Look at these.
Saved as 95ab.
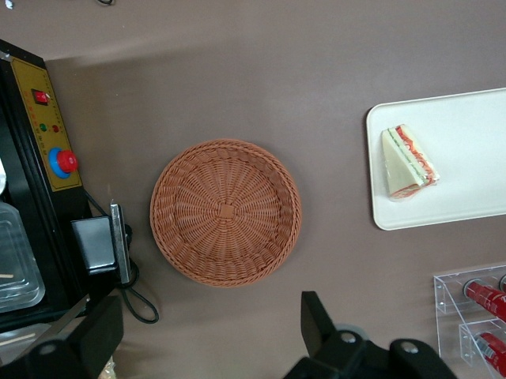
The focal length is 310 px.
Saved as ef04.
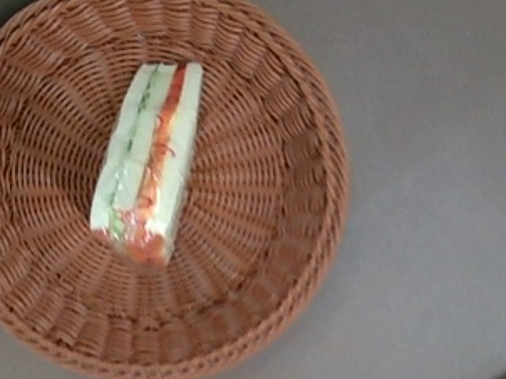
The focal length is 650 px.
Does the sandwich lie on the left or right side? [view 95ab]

right

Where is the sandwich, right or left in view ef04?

left

